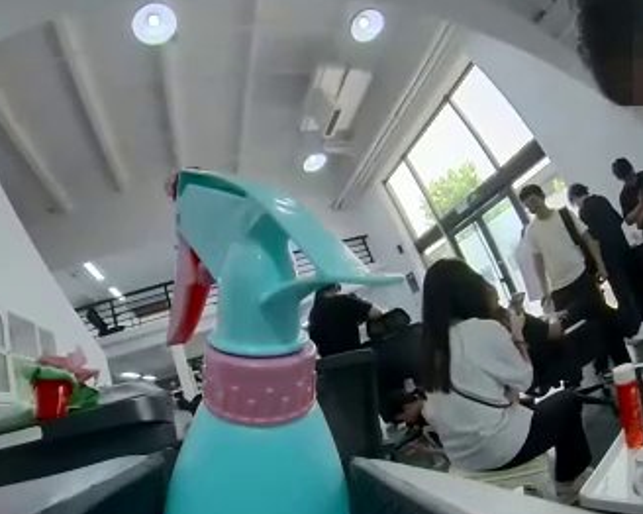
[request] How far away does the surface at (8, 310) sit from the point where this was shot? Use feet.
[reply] 4.2
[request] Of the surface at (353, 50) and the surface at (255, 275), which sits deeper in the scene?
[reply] surface at (353, 50)
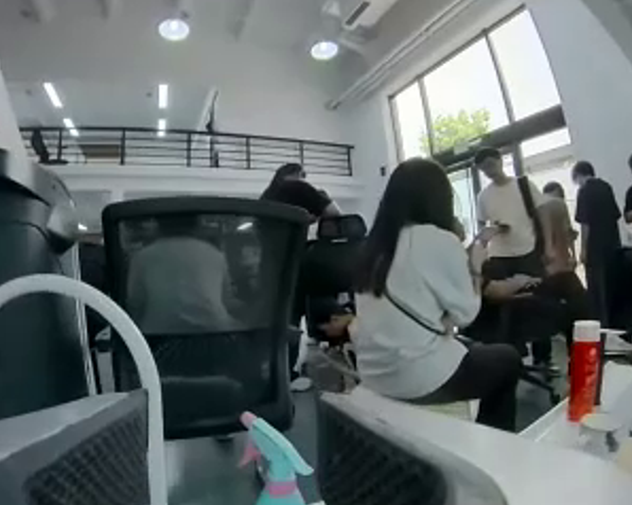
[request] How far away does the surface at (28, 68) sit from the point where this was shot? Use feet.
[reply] 12.8
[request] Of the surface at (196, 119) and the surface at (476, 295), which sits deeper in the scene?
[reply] surface at (196, 119)
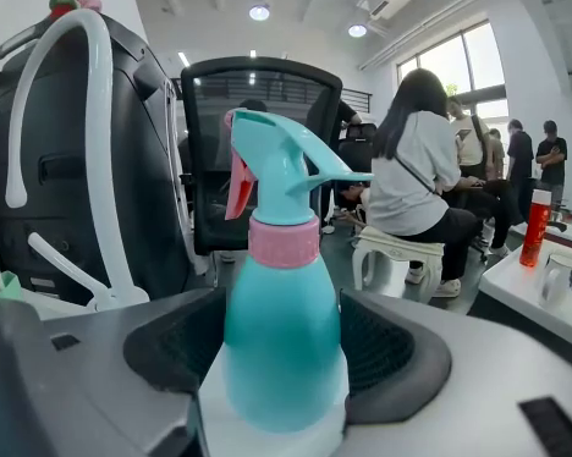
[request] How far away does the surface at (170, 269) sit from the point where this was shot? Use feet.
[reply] 1.7
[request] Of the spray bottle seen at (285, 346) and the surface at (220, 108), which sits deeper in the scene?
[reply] surface at (220, 108)
